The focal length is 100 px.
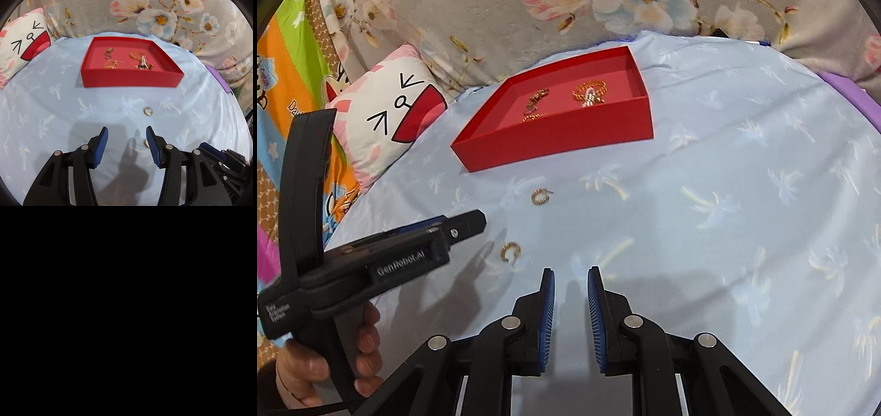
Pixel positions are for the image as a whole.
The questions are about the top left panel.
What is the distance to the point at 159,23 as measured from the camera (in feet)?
1.186

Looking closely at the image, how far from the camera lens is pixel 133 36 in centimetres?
40.1

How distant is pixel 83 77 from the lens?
17.4 centimetres

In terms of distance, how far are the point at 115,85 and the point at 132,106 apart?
0.059 meters

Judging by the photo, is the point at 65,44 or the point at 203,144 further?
the point at 65,44

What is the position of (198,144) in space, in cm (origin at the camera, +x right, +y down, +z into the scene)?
(15.1, 8.8, 14.8)

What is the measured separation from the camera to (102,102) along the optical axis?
0.180 meters

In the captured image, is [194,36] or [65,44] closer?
[65,44]

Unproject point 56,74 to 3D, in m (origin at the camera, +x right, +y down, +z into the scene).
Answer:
(-0.197, -0.080, 0.212)

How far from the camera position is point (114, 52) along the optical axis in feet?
1.033

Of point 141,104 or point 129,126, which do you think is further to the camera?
point 141,104

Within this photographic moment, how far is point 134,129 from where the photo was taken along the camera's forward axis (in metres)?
0.157

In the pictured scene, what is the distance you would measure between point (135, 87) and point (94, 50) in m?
0.234

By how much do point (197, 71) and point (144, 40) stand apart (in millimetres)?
287

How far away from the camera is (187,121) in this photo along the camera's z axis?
0.597 ft

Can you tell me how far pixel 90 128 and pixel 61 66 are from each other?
23.1 centimetres

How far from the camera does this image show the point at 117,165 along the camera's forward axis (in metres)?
0.116
